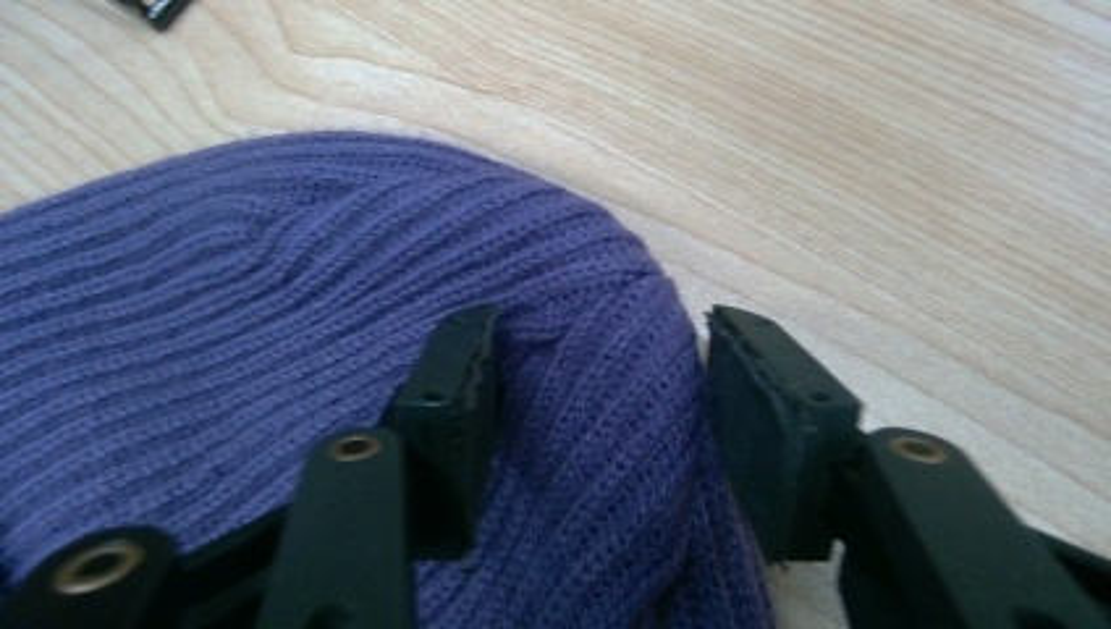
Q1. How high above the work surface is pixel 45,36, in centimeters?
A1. 0.0 centimeters.

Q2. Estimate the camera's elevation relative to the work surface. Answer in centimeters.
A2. 11.6 centimeters.

